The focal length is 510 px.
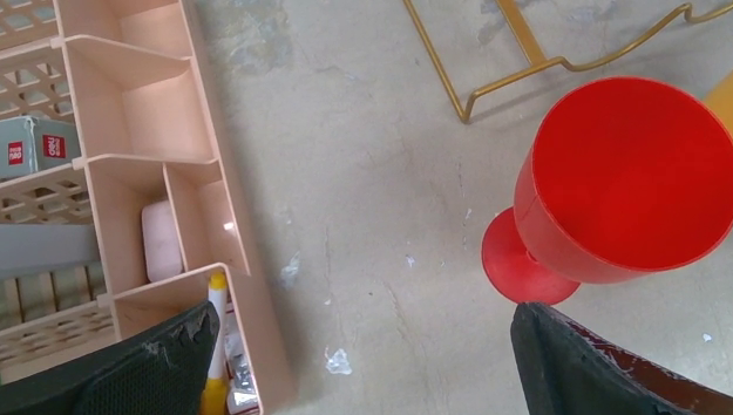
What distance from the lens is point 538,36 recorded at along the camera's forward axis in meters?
0.395

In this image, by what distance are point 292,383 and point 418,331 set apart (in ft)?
0.298

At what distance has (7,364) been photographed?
33.1 cm

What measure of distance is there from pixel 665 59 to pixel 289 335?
35.5 centimetres

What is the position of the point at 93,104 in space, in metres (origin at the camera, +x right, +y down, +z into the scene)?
(-0.165, -0.062, 0.318)

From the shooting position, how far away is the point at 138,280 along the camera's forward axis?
299mm

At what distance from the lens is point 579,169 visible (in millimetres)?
261

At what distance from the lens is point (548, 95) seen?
0.380 metres

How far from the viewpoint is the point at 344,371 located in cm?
33.6

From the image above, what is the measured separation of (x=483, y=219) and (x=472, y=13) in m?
0.170

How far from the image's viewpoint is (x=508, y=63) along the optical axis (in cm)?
39.0

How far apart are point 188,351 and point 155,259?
0.197 metres

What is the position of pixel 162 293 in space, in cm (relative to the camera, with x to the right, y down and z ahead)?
(-11.2, 4.8, 28.4)

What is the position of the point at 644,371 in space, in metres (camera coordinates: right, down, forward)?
(0.052, 0.031, 0.090)

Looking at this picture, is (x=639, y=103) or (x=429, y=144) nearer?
(x=639, y=103)

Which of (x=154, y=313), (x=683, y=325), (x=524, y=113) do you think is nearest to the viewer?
(x=154, y=313)

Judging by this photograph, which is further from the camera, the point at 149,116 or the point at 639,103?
the point at 149,116

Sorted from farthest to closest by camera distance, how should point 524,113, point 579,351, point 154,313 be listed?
point 524,113 > point 154,313 > point 579,351

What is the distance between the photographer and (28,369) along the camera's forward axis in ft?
1.124

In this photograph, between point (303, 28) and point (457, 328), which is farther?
point (303, 28)

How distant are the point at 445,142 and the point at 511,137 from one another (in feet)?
0.165

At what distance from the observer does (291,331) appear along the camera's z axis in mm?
345

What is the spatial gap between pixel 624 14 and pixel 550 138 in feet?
0.815
